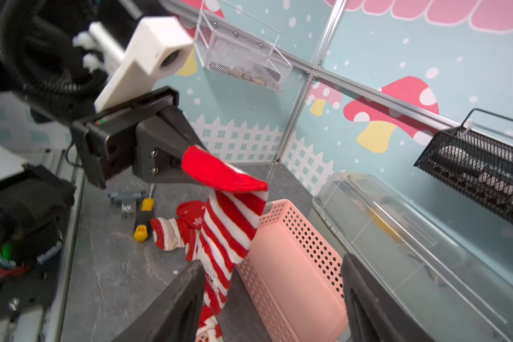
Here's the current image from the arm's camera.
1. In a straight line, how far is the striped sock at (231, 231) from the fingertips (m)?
0.081 m
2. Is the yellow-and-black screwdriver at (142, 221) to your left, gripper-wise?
Yes
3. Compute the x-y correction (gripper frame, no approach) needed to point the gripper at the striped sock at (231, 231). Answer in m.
0.035 m left / 0.035 m down
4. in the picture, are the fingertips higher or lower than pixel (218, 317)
Higher
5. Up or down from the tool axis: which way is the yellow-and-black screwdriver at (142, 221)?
Down
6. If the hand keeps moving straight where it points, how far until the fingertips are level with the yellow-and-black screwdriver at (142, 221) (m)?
0.253 m
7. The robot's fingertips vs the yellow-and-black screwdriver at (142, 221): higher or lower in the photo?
Lower
